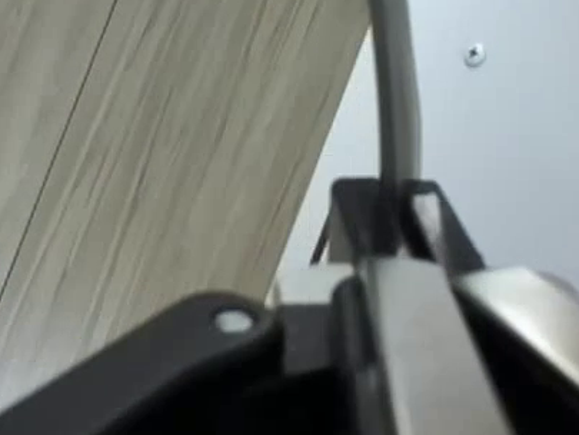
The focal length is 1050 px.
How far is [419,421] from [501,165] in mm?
240

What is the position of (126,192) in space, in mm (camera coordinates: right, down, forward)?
(-305, -47, 1946)

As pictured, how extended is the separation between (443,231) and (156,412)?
0.066 meters

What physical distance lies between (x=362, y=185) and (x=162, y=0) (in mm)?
1757

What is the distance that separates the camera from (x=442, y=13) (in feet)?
1.155

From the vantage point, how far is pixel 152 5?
6.061 feet

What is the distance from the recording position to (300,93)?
2.271 meters

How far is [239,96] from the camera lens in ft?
6.914

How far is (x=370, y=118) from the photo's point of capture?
1.195 feet

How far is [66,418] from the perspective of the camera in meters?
0.097

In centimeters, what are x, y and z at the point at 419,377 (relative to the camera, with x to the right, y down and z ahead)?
(1.2, 1.5, 10.2)

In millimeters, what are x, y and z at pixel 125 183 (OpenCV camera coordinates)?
(-306, -63, 1934)

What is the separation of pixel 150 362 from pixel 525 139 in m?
0.236

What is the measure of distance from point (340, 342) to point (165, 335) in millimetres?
21

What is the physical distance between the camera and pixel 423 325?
0.373 feet

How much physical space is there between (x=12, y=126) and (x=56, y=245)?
0.260 metres

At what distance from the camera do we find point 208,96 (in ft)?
6.687

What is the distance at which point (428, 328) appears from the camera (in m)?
0.113
